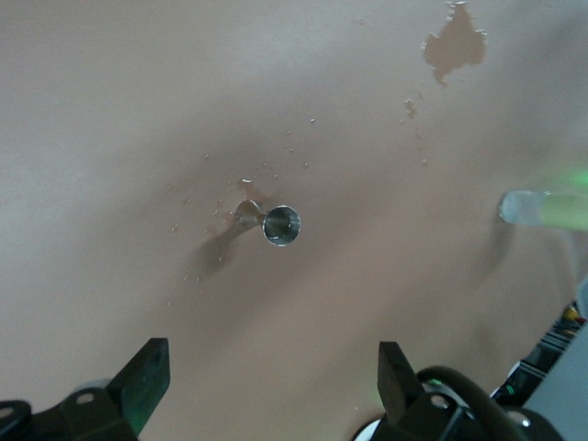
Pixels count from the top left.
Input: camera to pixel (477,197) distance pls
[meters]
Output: 0.738
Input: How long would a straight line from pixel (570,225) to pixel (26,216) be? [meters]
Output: 0.859
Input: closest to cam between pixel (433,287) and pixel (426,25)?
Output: pixel (426,25)
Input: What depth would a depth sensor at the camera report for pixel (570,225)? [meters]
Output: 0.661
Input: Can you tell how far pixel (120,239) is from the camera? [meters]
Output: 0.445
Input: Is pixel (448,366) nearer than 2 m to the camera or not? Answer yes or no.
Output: yes
